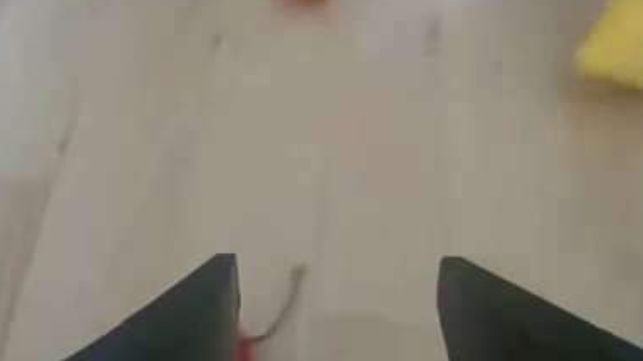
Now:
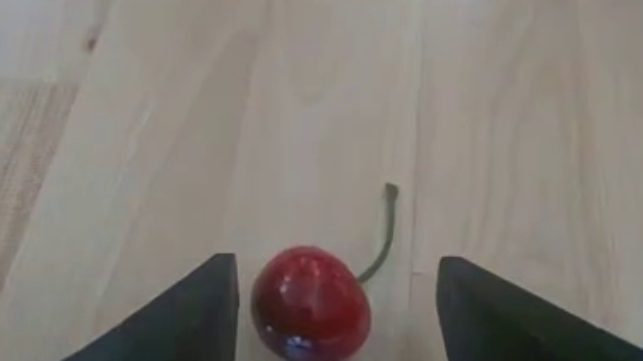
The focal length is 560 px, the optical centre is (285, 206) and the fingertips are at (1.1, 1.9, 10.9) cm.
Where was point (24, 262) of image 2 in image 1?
[19, 335]
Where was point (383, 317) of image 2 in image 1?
out of view
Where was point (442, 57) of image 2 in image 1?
[340, 144]
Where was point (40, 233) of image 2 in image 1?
[28, 310]
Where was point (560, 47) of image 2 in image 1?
[432, 128]
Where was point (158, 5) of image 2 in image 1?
[116, 111]
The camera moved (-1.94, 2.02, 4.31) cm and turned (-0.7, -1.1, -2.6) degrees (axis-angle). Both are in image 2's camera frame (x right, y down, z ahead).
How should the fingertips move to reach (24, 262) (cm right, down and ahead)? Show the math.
Match in image 1: (19, 335)
Lens distortion: small
With the camera's turn undone = (19, 335) rotated by (0.7, 1.1, 2.6) degrees = (27, 315)
Parallax in y = 315 − 262 = 53 px
Pixels from centre = 315 − 206 = 109 px
Depth = (focal length × move down − pixels from centre × move ahead) / parallax = (560 × 2.02 − 109 × 4.31) / 53 = (1131.2 − 469.79) / 53 = 661.41 / 53 = 12.5 cm
Right of the camera = (x − centre x) × depth / focal length = (24 − 285) × 12.5 / 560 = -5.8 cm
Down from the camera = (y − centre y) × depth / focal length = (262 − 206) × 12.5 / 560 = 1.2 cm
Offset = (right, down, depth) − fingertips = (-5.8, 1.2, 12.5) − (1.1, 1.9, 10.9) = (-6.9, -0.7, 1.6) cm
If I closed now, would that point be between the fingertips? no
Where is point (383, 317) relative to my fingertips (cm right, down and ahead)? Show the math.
Match in image 1: out of view, so can't triangulate
Estimated depth ≈ 12.7 cm
Right of the camera = (x − centre x) × depth / focal length = (383 − 285) × 12.7 / 560 = 2.2 cm
Down from the camera = (y − centre y) × depth / focal length = (317 − 206) × 12.7 / 560 = 2.5 cm
Offset = (right, down, depth) − fingertips = (2.2, 2.5, 12.7) − (1.1, 1.9, 10.9) = (1.1, 0.6, 1.8) cm
If I closed now, would that point be between the fingertips? maybe
